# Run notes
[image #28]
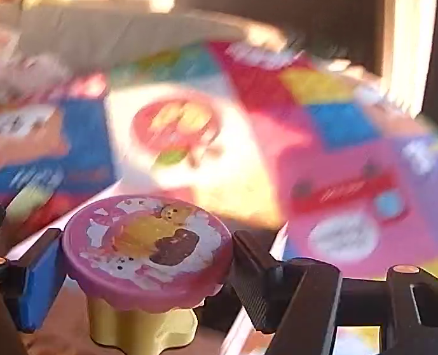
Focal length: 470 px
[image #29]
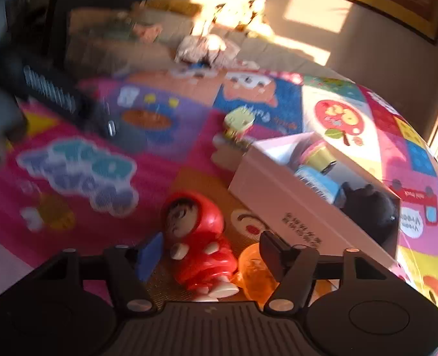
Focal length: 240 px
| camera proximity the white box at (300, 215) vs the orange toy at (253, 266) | orange toy |
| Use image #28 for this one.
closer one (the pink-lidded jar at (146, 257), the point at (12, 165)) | pink-lidded jar at (146, 257) |
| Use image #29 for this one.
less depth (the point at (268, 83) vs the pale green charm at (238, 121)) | pale green charm at (238, 121) |
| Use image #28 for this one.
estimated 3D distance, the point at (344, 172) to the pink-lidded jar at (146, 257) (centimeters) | 55.3 |
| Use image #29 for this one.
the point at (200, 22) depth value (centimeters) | 146.8 |
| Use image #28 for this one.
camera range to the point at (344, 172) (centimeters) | 63.8 |
